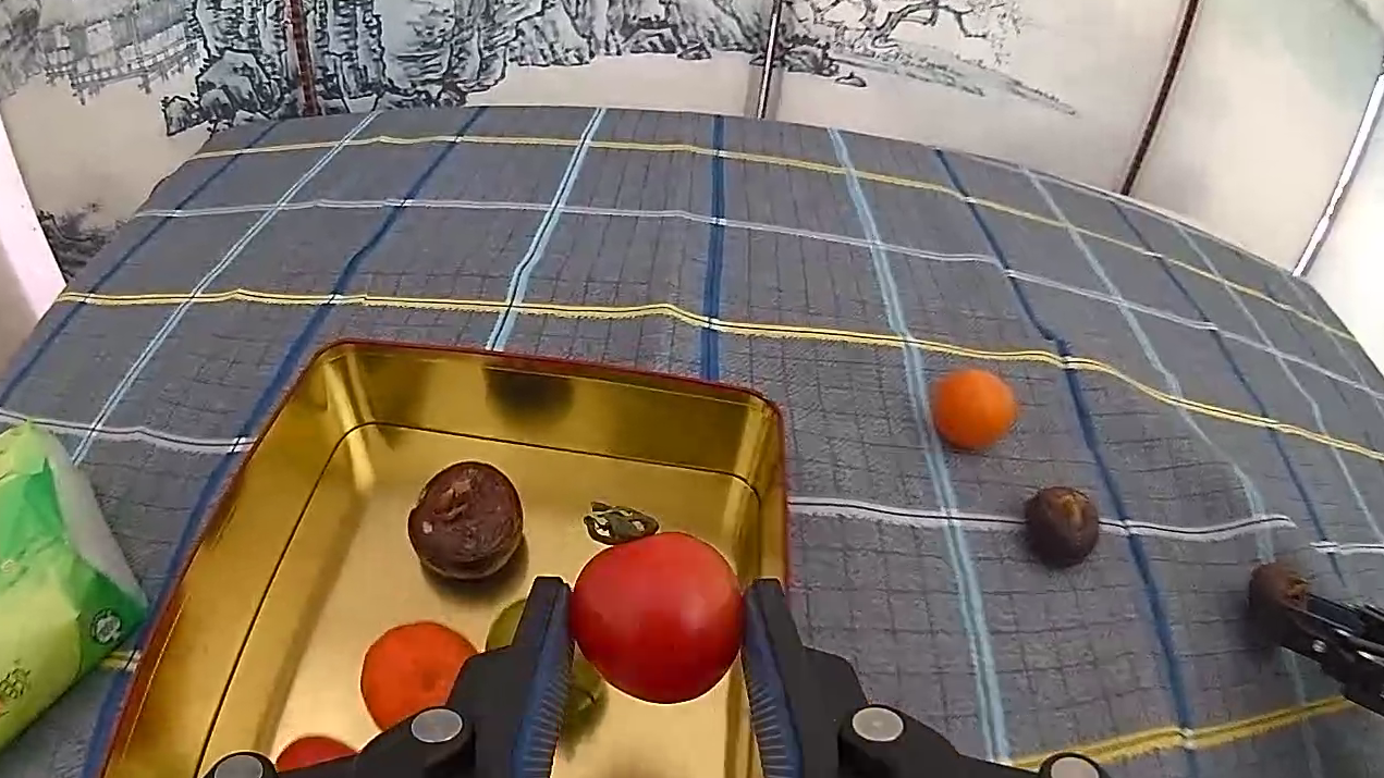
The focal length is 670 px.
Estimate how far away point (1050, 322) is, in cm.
37.5
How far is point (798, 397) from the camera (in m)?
0.30
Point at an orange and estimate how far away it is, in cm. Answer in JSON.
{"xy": [975, 407], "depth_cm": 27.4}
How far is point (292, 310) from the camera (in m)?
0.33
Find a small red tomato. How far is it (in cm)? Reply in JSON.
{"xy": [653, 608], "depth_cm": 10.7}
